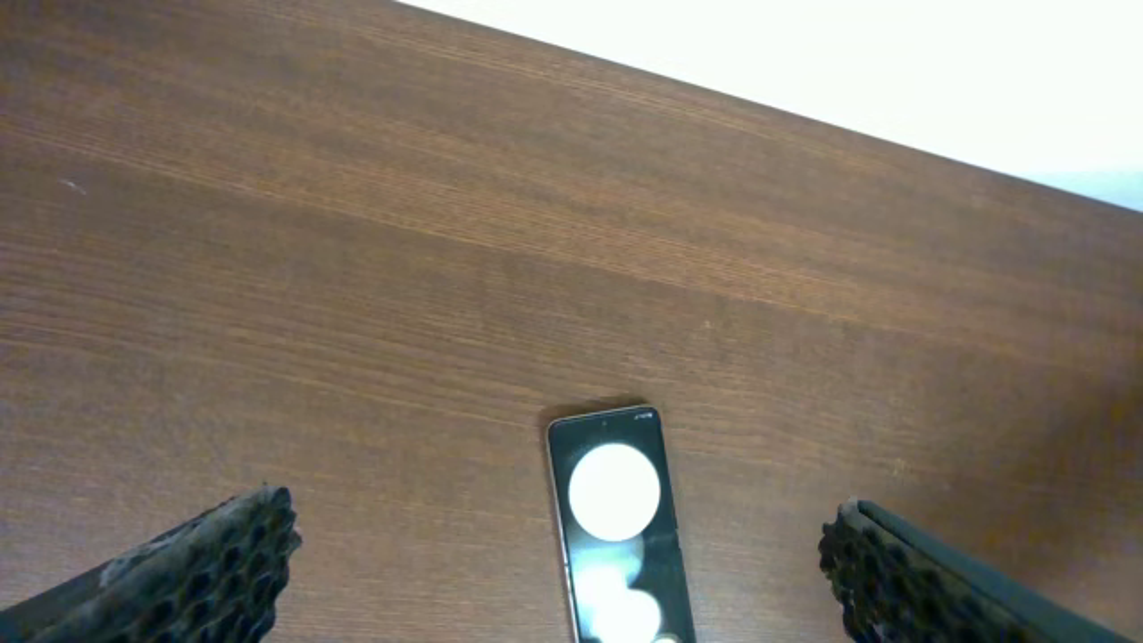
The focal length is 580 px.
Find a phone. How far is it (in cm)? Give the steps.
Position in the image: (629, 599)
Edge pixels: (561, 540), (676, 522)
Apparent size = √((676 - 561)² + (540 - 522)²) = 116 px
Real size ≈ 7.1 cm
Distance from the camera = focal length × real size / apparent size = 580 × 7.1 / 116 = 35.5 cm
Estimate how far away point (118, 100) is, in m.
0.330
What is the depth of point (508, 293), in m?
0.361
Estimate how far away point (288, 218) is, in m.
0.340
